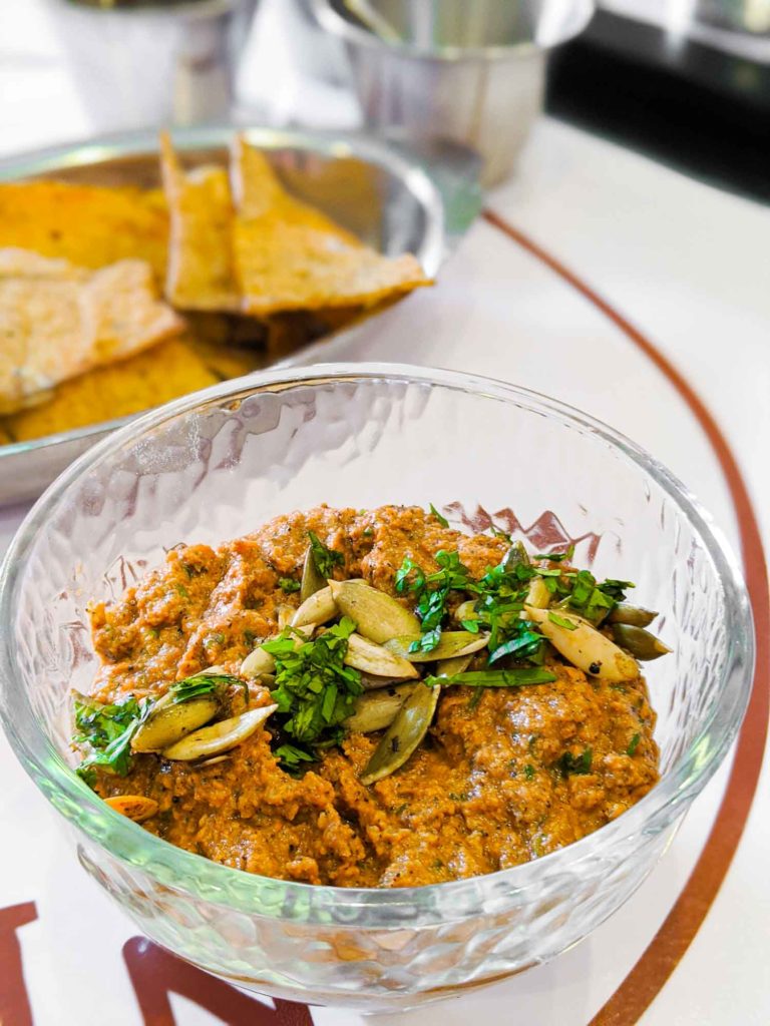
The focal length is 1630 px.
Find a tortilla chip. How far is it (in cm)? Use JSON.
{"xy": [303, 249], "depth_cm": 39.5}
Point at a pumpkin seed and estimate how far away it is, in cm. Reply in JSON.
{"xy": [219, 735], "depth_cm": 23.3}
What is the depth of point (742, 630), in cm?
24.4
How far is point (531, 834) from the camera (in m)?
0.23
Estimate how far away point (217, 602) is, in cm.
26.2
